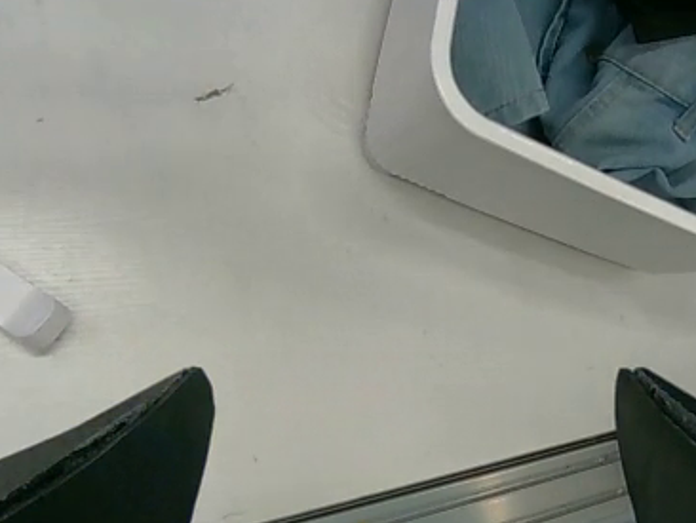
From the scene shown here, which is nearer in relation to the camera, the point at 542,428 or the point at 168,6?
the point at 168,6

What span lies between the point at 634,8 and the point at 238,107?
0.875ft

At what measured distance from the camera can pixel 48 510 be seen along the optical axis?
3.57 inches

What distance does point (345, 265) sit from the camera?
1.770 ft

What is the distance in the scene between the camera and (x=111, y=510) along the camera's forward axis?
106 mm

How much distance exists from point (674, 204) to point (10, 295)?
40.1 cm

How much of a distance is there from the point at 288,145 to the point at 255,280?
99 millimetres

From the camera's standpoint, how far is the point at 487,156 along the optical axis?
0.429 meters

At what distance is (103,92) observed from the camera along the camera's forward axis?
0.499 meters

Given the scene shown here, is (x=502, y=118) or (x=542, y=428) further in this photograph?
(x=542, y=428)

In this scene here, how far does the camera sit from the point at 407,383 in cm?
54.4

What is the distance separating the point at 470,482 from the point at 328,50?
337mm

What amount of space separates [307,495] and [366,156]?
0.245 m

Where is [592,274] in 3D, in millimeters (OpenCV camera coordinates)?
(210, 11, 623)

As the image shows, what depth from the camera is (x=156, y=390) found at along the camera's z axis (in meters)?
0.133

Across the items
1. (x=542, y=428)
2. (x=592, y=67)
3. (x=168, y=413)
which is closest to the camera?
(x=168, y=413)

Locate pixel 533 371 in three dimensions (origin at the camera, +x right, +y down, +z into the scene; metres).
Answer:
(0.149, 0.088, 0.585)

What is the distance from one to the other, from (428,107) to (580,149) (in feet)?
0.366

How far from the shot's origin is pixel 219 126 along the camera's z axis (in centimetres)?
52.3

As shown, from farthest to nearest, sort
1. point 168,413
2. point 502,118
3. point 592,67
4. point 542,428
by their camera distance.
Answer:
point 542,428
point 592,67
point 502,118
point 168,413

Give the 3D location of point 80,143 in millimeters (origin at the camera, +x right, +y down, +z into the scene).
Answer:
(-163, -72, 488)

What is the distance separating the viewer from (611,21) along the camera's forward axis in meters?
0.490
